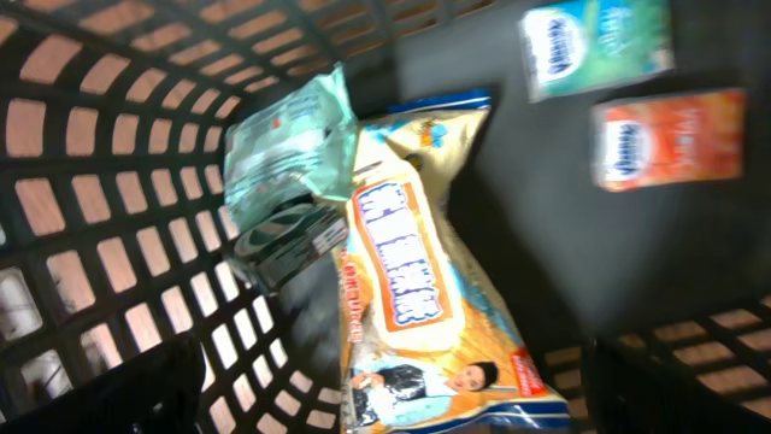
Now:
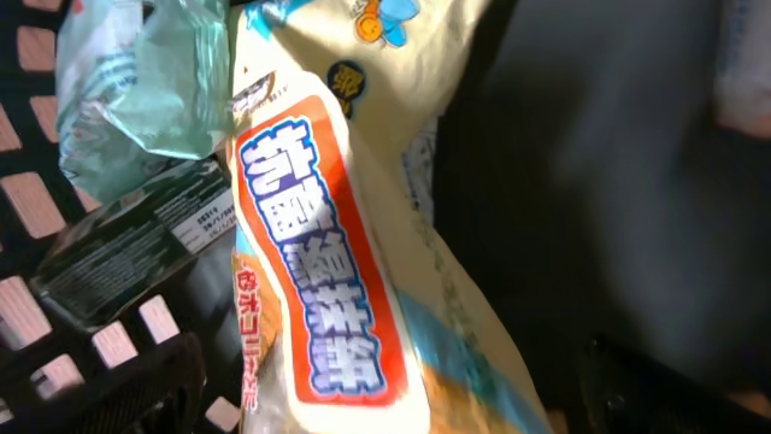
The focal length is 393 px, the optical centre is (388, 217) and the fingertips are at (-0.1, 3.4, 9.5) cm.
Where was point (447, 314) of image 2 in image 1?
[469, 275]
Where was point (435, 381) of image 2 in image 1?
[467, 306]
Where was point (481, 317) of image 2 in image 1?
[483, 278]
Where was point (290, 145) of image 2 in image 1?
[389, 194]
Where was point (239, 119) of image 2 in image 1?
[357, 182]
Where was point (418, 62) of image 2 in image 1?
[447, 154]
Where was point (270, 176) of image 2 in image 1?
[375, 210]
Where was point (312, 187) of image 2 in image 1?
[401, 214]
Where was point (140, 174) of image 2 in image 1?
[264, 213]
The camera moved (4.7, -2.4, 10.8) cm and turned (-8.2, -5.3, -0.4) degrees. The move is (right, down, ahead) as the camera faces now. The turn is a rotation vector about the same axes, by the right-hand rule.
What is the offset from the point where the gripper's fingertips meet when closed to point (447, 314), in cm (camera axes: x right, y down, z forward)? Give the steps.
Same point in image 1: (469, 275)
Lens distortion: small
Without the rotation = (469, 275) rotated by (8.2, 5.3, 0.4) degrees = (506, 220)
Parallax in y = 220 - 314 = -94 px
Pixels from centre = 220 - 217 = 3 px
Depth = (focal length × move down - pixels from centre × move ahead) / parallax = (393 × (-2.4) - 3 × 10.8) / (-94) = (-943.2 - 32.4) / (-94) = -975.6 / (-94) = 10.4 cm
Right of the camera = (x - centre x) × depth / focal length = (447 - 388) × 10.4 / 393 = 1.6 cm
Down from the camera = (y - centre y) × depth / focal length = (314 - 217) × 10.4 / 393 = 2.6 cm
From the fingertips = (right, down, depth) - fingertips = (1.6, 2.6, 10.4) - (-0.1, 3.4, 9.5) = (1.7, -0.8, 0.9) cm
If I closed now, would that point be between the fingertips? maybe
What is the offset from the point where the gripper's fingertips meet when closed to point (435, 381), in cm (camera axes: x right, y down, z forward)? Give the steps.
Same point in image 1: (467, 306)
Lens distortion: small
Without the rotation = (467, 306) rotated by (8.2, 5.3, 0.4) degrees = (503, 250)
Parallax in y = 250 - 381 = -131 px
Pixels from centre = 250 - 217 = 33 px
Depth = (focal length × move down - pixels from centre × move ahead) / parallax = (393 × (-2.4) - 33 × 10.8) / (-131) = (-943.2 - 356.4) / (-131) = -1299.6 / (-131) = 9.9 cm
Right of the camera = (x - centre x) × depth / focal length = (435 - 388) × 9.9 / 393 = 1.2 cm
Down from the camera = (y - centre y) × depth / focal length = (381 - 217) × 9.9 / 393 = 4.1 cm
From the fingertips = (right, down, depth) - fingertips = (1.2, 4.1, 9.9) - (-0.1, 3.4, 9.5) = (1.3, 0.7, 0.4) cm
If I closed now, would that point be between the fingertips? yes
